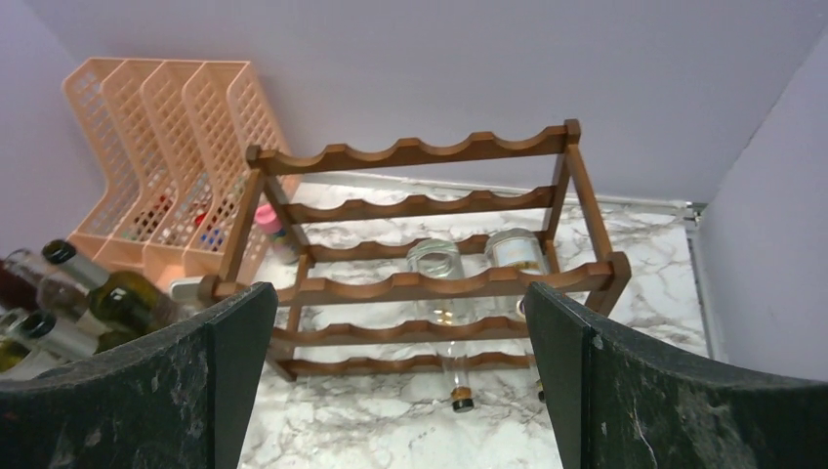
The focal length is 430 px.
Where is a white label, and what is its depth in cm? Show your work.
Pixel: (513, 253)
Opposite edges: (493, 256), (535, 256)
Size in pixels = 535 - 493 = 42 px
Physical size: about 6.2 cm
Distance = focal length * physical size / size in pixels = 430 * 6.2 / 42 = 63.5 cm
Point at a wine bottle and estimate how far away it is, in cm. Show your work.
Pixel: (130, 305)
Opposite edges: (92, 313), (120, 270)
Size in pixels = sqrt((120 - 92)^2 + (313 - 270)^2) = 51 px
Physical size: about 6.0 cm
Distance = focal length * physical size / size in pixels = 430 * 6.0 / 51 = 50.6 cm
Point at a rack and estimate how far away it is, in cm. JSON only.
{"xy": [599, 277], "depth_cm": 40.6}
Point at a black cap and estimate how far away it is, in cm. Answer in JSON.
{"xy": [461, 405], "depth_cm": 54.2}
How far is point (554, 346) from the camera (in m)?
0.12
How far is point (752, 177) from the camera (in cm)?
62.3
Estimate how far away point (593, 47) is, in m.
0.58
